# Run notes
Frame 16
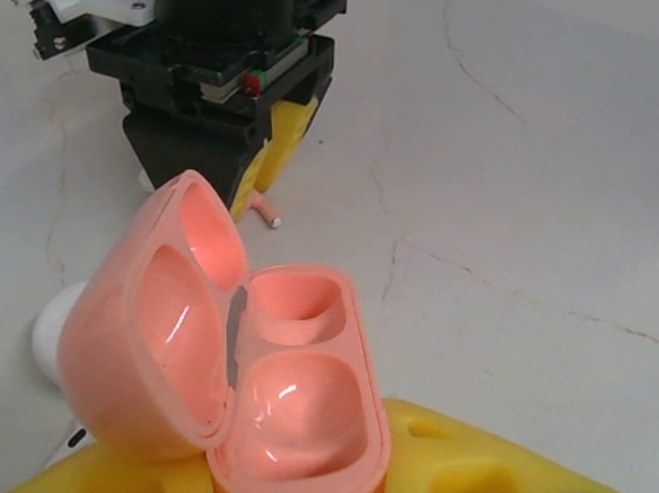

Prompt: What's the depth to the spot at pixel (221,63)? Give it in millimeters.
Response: Close to 213 mm.

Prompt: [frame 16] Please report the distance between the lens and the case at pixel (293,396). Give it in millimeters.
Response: I'd estimate 81 mm.

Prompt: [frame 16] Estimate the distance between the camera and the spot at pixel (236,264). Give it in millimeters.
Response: It's roughly 104 mm from the lens.

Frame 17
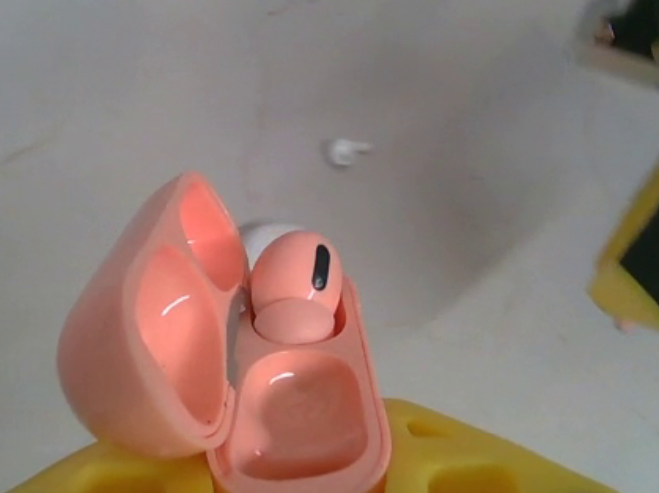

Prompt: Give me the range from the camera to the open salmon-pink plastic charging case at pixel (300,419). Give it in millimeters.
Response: Roughly 79 mm.

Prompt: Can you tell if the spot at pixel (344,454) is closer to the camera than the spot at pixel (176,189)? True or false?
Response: true

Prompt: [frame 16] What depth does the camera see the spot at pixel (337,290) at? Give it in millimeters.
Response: It's about 103 mm away.

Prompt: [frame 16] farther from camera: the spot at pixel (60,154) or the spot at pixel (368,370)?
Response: The spot at pixel (60,154), I'd say.

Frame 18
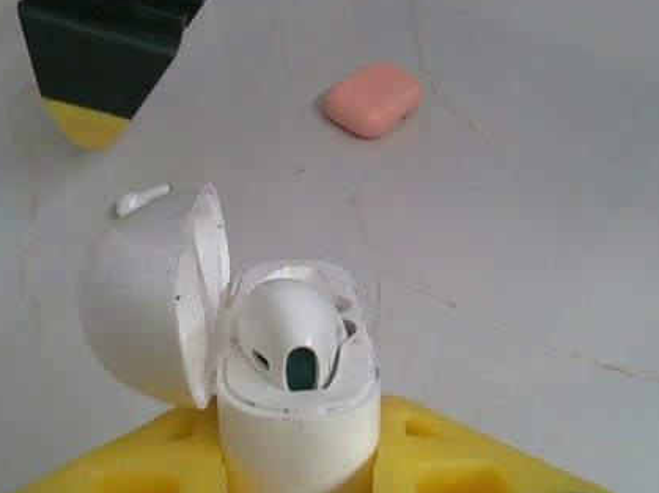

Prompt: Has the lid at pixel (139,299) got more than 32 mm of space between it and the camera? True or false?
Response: true

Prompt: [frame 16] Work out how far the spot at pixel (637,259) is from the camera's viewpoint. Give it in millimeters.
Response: That's 301 mm.

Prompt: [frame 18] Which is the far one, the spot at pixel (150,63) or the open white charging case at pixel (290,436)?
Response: The more distant is the spot at pixel (150,63).

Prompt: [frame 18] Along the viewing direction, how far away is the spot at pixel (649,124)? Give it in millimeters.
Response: Close to 408 mm.

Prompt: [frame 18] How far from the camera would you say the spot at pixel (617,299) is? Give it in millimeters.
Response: I'd say 311 mm.

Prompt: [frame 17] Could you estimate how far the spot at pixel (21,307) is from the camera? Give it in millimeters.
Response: That's 249 mm.

